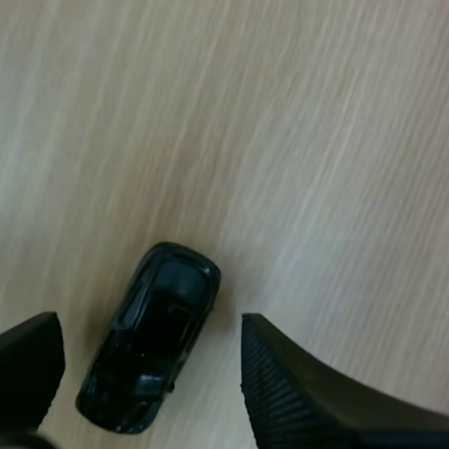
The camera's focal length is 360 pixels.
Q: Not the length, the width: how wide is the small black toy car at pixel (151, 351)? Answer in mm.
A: Maybe 27 mm.
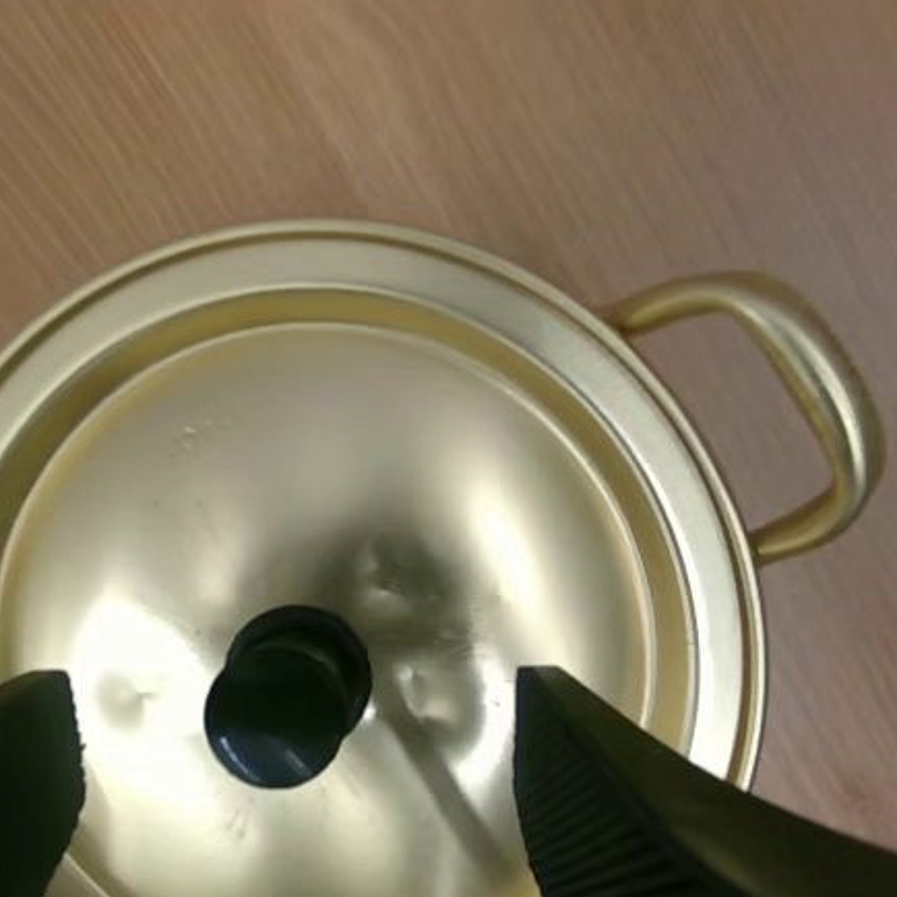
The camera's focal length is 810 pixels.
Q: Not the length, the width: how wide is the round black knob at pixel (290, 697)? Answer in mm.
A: Maybe 23 mm.
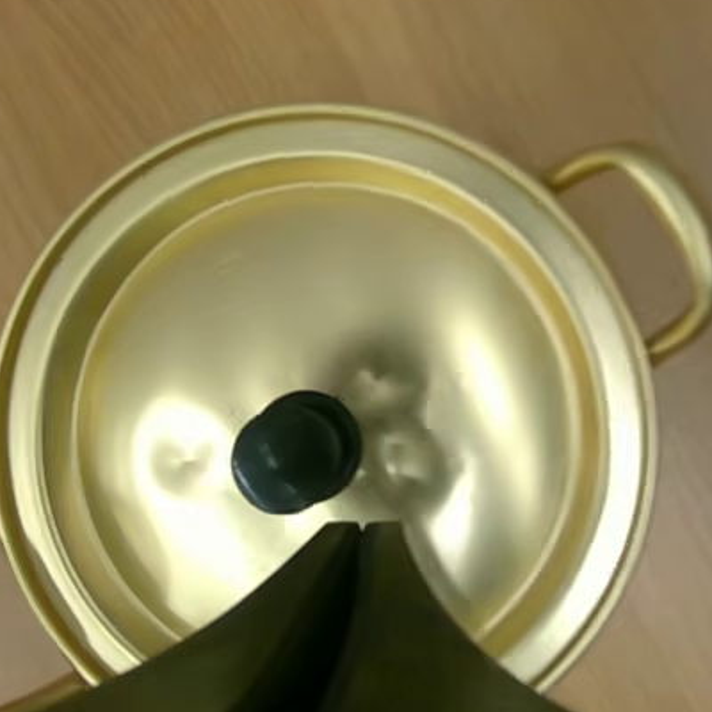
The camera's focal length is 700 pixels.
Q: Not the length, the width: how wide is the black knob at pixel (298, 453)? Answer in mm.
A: Maybe 31 mm.
